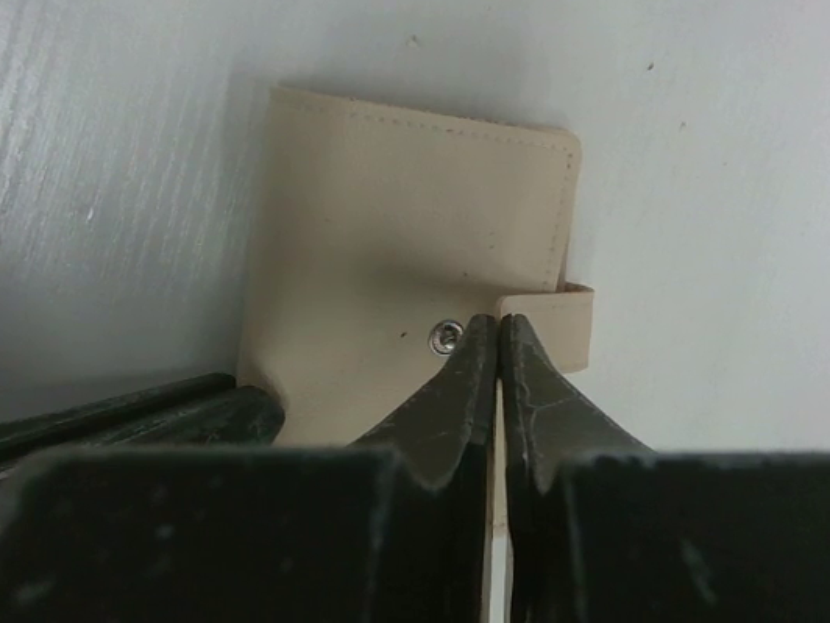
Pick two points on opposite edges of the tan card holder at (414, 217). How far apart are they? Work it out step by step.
Actual size ≈ 8.4 cm
Edge pixels: (249, 262), (592, 298)
Apparent size = √((592 - 249)² + (298 - 262)²) = 345 px
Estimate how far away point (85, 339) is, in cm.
13.9
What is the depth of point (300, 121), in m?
0.139
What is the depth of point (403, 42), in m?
0.158
